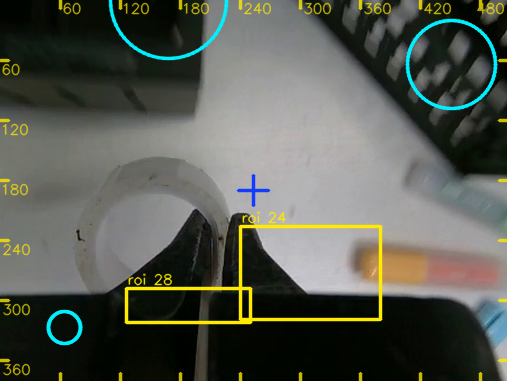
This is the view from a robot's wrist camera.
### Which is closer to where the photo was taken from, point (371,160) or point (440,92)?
Point (440,92).

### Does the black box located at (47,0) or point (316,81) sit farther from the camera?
Point (316,81).

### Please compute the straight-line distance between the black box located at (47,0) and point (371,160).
24.1cm.

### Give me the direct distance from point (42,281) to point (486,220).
31.6cm.

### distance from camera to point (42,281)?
29.1cm.

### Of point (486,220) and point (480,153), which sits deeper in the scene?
Point (486,220).

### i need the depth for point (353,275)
32.4cm.

